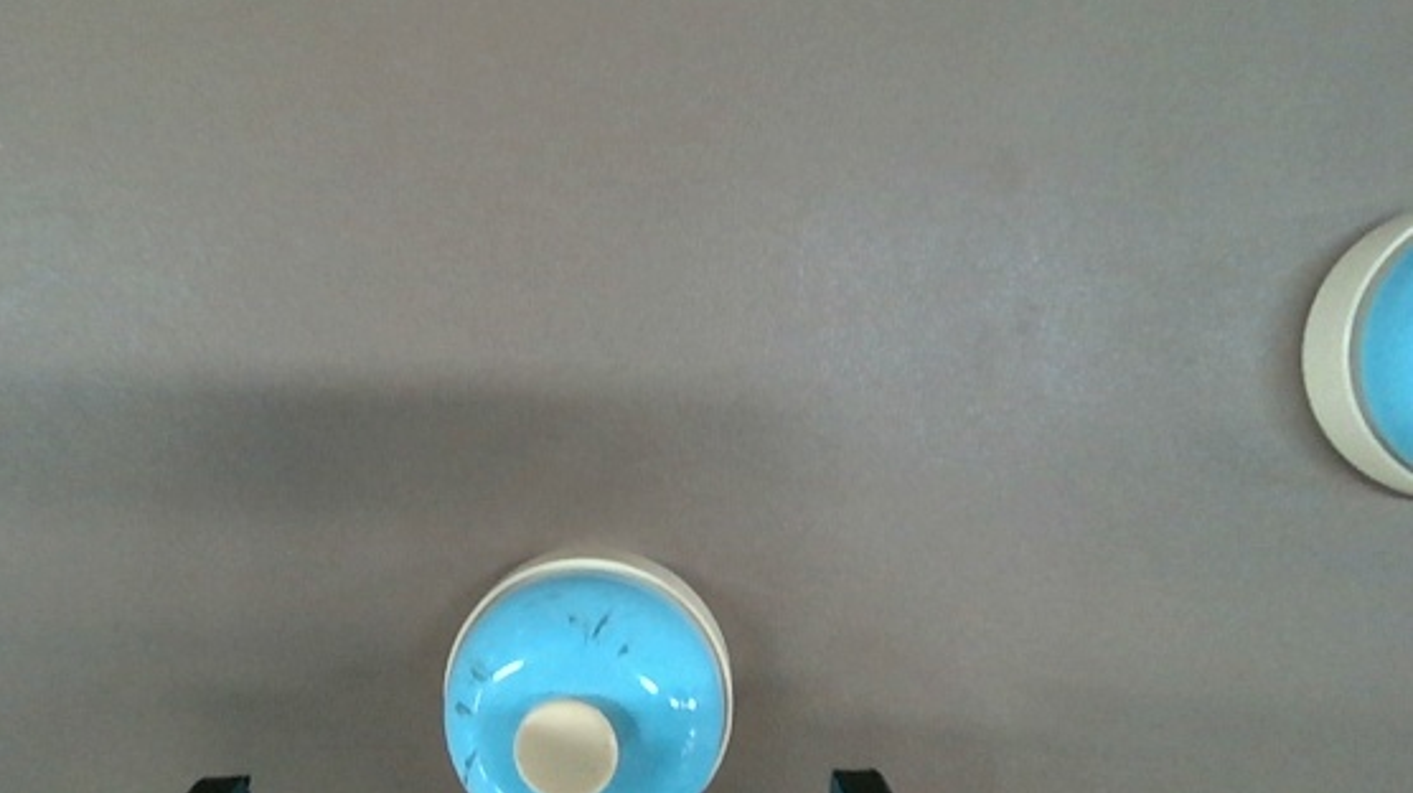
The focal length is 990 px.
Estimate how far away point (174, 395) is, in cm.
23.2
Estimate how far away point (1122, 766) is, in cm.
21.7
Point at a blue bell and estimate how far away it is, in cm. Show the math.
Location: (588, 705)
Edge pixels: (446, 705), (730, 705)
Span in the image = 730 - 446 = 284 px
Physical span: about 5.8 cm
Depth = focal length * physical span / span in the image = 990 * 5.8 / 284 = 20.2 cm
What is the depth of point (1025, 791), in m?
0.219
